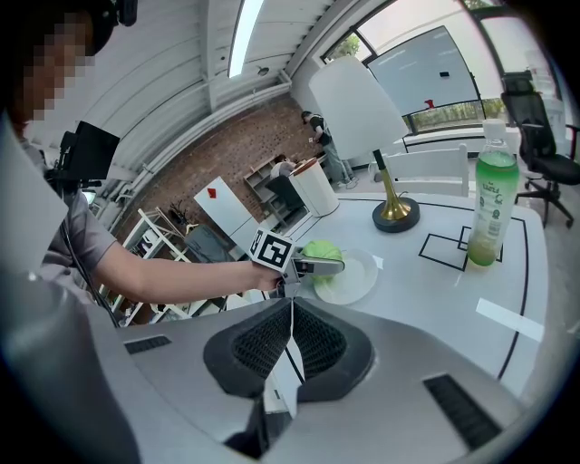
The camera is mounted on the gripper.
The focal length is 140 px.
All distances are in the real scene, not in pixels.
Operator: Length of the straight line joining pixel (368, 180) and pixel (226, 236)?
Robot: 3.02 metres
Operator: How far is pixel (254, 265) from me, looking through this camera?
Robot: 0.27 metres
Operator: Nearer to camera: pixel (368, 180), or pixel (188, 240)?
Robot: pixel (188, 240)
Operator: Which of pixel (189, 149) and pixel (314, 214) is at the greater distance from the camera?
Robot: pixel (189, 149)
Operator: Say which is more distant from the camera: pixel (216, 192) or pixel (226, 236).
Robot: pixel (226, 236)
